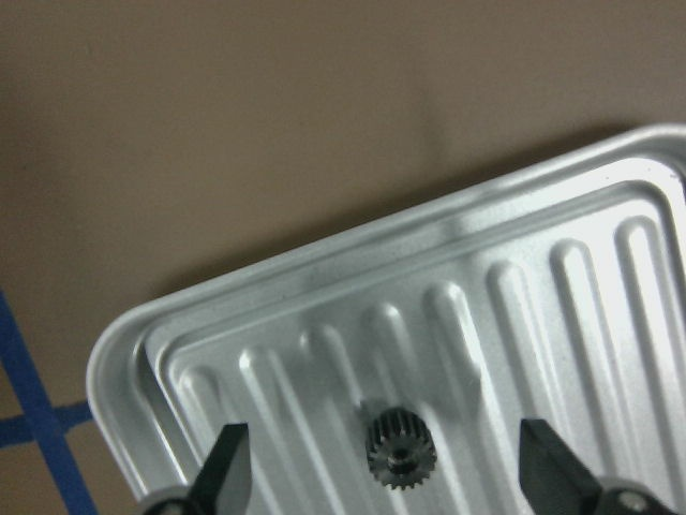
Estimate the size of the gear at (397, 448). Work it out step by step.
Real size ≈ 2.0 cm
Edges: (367, 455), (432, 441)
Apparent size = √((432 - 367)² + (455 - 441)²) = 66 px
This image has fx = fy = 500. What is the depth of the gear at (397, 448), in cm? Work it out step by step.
Distance from the camera = focal length · real size / apparent size = 500 · 2.0 / 66 = 15.2 cm
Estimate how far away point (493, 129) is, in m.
0.14
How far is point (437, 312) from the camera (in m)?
0.15
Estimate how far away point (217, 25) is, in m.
0.14
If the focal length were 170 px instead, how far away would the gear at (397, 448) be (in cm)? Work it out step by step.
Distance from the camera = focal length · real size / apparent size = 170 · 2.0 / 66 = 5.2 cm
